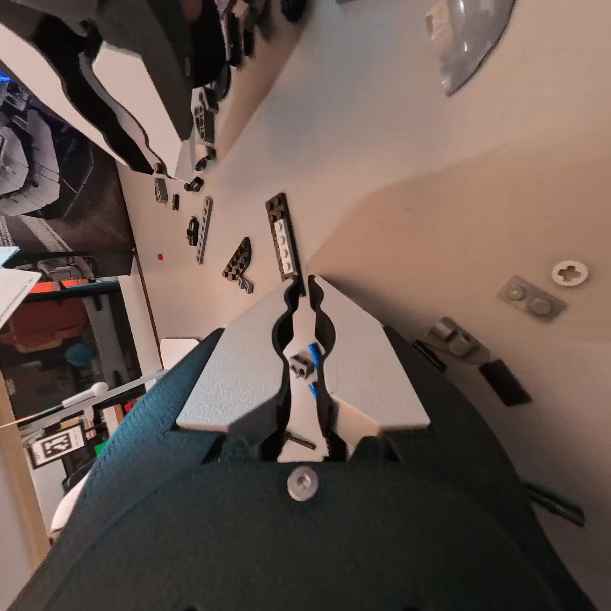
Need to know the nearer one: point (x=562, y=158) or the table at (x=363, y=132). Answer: It's point (x=562, y=158).
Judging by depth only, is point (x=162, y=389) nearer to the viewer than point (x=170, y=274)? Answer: Yes.
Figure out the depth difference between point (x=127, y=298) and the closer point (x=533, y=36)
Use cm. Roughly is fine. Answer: The gap is 42 cm.
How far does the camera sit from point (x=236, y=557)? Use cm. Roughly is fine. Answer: Somewhere near 4 cm.
